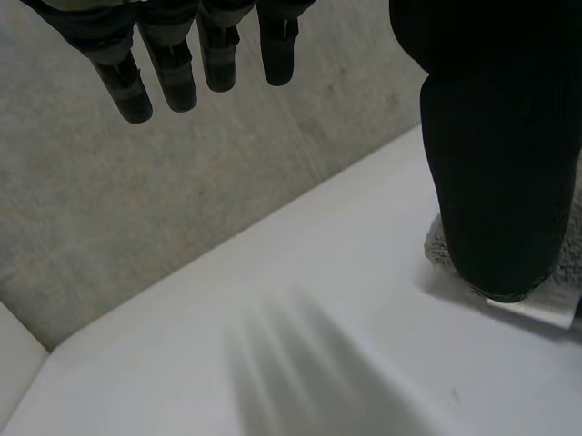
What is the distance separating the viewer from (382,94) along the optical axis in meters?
0.71

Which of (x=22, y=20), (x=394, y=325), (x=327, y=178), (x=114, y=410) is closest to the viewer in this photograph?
(x=394, y=325)

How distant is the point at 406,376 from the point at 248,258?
1.137 ft

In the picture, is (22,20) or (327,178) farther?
(327,178)

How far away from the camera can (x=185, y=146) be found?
0.61 m

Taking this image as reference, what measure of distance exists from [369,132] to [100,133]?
0.49m

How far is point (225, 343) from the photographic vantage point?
0.36 meters

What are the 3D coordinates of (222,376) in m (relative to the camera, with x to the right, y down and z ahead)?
(-0.063, 0.141, 0.321)

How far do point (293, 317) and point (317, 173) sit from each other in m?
0.40

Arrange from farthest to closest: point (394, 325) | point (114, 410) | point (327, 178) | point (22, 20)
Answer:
1. point (327, 178)
2. point (22, 20)
3. point (114, 410)
4. point (394, 325)

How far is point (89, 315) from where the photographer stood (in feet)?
2.02

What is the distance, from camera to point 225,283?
1.631ft

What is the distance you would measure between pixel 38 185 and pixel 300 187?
436 mm

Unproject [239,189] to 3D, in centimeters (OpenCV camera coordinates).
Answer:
(-9.6, -5.8, 65.6)

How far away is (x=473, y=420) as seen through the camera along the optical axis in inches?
7.22

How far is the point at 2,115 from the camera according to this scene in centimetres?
52.3

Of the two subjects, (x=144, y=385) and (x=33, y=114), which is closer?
(x=144, y=385)

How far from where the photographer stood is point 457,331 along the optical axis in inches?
9.43

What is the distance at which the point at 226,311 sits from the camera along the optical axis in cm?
42.6

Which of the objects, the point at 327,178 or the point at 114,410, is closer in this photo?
the point at 114,410

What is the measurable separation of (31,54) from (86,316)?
0.42 m

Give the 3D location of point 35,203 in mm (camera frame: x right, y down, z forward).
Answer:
(-405, -27, 557)

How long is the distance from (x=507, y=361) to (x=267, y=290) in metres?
0.27
